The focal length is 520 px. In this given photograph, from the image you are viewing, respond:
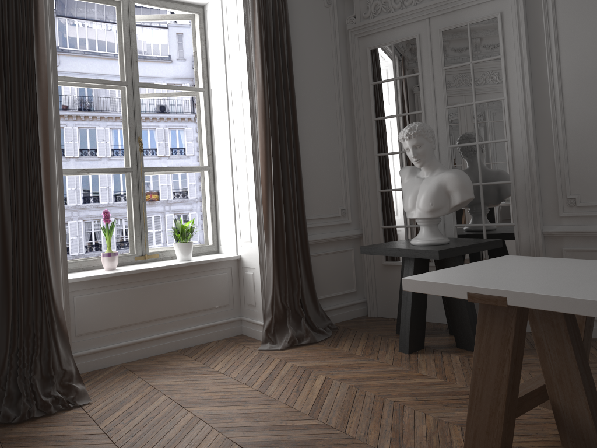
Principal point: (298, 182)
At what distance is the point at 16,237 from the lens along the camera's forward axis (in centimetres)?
318

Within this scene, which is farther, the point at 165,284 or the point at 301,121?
the point at 301,121

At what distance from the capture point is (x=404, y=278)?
2.43m

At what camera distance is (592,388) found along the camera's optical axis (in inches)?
86.7

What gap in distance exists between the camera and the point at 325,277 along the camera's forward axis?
15.3ft

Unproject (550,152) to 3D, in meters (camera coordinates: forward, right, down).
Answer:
(3.94, 1.92, -0.23)

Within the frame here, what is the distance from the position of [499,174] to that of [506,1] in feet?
4.46

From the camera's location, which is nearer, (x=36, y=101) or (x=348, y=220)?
(x=36, y=101)

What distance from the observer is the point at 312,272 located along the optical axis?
441 cm

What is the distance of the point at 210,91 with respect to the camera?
4.83 metres

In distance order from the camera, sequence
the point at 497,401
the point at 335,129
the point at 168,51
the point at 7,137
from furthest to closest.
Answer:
1. the point at 168,51
2. the point at 335,129
3. the point at 7,137
4. the point at 497,401

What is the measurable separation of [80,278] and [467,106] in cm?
330

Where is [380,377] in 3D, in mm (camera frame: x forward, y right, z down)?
(3243, 519, 1226)

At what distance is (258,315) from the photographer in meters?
4.31

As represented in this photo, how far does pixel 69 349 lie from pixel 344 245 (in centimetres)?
250

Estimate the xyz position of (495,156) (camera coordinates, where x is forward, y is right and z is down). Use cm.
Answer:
(413, 158, -21)

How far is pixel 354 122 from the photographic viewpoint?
4.99 m

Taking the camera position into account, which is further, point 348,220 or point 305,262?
point 348,220

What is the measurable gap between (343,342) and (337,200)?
1339 millimetres

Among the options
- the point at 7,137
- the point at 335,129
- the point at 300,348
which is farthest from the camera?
the point at 335,129

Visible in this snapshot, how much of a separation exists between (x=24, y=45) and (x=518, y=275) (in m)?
3.13

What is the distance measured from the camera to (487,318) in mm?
2170

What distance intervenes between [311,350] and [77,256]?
13.6 ft
